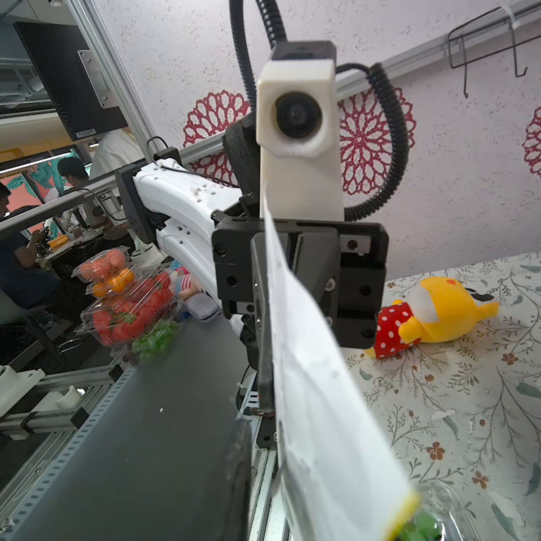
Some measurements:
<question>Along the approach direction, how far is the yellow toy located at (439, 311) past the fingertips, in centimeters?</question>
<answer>~29.2 cm.</answer>
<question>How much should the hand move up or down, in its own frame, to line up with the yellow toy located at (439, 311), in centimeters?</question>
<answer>Down by 15.6 cm.</answer>
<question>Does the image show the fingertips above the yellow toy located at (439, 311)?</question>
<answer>No.</answer>
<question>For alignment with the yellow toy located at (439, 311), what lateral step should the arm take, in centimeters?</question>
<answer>Right by 21.6 cm.</answer>
